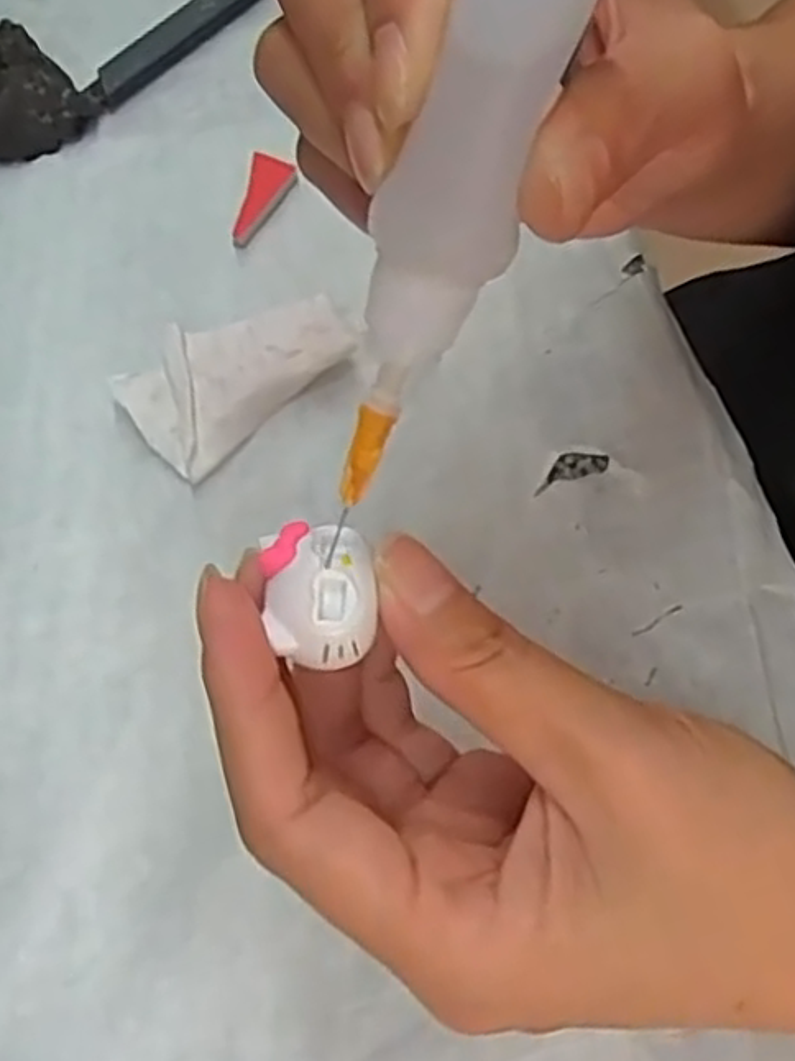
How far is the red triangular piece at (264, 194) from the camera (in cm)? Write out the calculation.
Edges: (267, 153), (241, 248)
True span ≈ 3.2 cm
Apparent span = sqrt((267 - 241)^2 + (248 - 153)^2) = 98 px
Focal length ≈ 1010 px
Distance = focal length * true span / apparent span = 1010 * 3.2 / 98 = 33.0 cm
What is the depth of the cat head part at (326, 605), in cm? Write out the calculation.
Edges: (319, 525), (318, 671)
True span ≈ 2.5 cm
Apparent span = sqrt((319 - 318)^2 + (671 - 525)^2) = 146 px
Distance = focal length * true span / apparent span = 1010 * 2.5 / 146 = 17.3 cm
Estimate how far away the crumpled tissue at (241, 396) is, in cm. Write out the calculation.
Edges: (148, 446), (325, 296)
True span ≈ 6.7 cm
Apparent span = sqrt((325 - 148)^2 + (446 - 296)^2) = 232 px
Distance = focal length * true span / apparent span = 1010 * 6.7 / 232 = 29.2 cm
